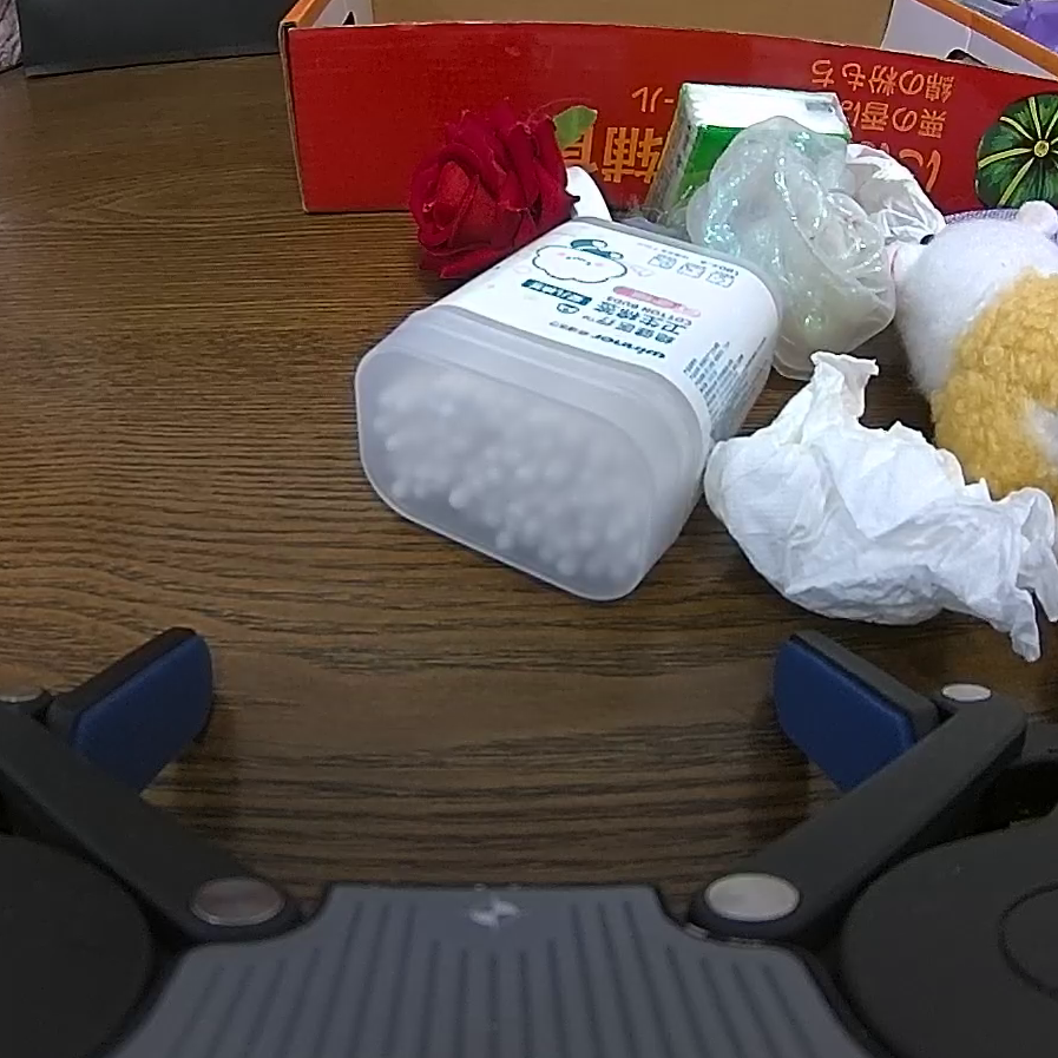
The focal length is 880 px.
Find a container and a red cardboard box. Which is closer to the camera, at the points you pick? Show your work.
Container: pixel (545, 416), depth ≈ 15.6 cm
Red cardboard box: pixel (407, 38), depth ≈ 26.5 cm
Comparison: 15.6 < 26.5
Answer: container
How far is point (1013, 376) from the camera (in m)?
0.157
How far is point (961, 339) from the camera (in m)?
0.174
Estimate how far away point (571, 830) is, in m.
0.132
